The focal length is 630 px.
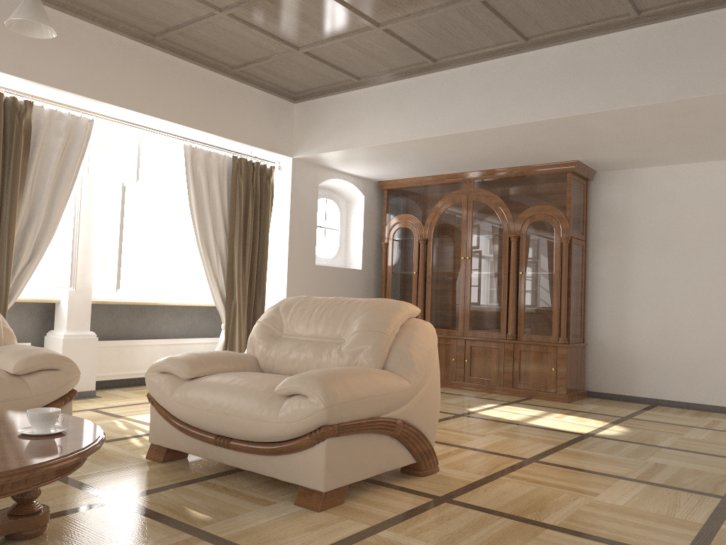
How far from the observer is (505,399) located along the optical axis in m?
6.01

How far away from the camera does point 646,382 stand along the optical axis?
239 inches

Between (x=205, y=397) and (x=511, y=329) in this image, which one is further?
(x=511, y=329)

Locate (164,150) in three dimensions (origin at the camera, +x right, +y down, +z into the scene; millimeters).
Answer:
(-1971, -1212, 6232)

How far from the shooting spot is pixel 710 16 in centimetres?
411

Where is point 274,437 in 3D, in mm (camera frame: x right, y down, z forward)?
(-386, 720, 2746)

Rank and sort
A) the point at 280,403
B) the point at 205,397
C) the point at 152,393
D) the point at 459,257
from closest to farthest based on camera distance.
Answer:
the point at 280,403 → the point at 205,397 → the point at 152,393 → the point at 459,257

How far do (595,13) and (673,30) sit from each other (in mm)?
526

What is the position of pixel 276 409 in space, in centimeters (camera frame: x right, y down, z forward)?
(-38, 60, 276)

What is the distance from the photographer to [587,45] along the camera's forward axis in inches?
181

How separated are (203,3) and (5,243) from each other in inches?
83.4

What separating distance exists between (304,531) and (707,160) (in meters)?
5.24

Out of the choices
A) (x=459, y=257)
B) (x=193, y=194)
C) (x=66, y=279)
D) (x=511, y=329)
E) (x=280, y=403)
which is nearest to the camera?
(x=280, y=403)

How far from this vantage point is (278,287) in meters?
6.36

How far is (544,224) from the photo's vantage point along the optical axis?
620cm

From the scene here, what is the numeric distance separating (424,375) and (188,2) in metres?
3.06

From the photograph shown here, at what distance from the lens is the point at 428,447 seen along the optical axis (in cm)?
321

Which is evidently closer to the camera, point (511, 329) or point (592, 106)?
point (592, 106)

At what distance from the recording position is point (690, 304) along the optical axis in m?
5.87

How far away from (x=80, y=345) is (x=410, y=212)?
147 inches

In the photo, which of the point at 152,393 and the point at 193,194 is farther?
the point at 193,194

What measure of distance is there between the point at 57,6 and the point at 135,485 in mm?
3401

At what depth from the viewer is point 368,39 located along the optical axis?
486cm
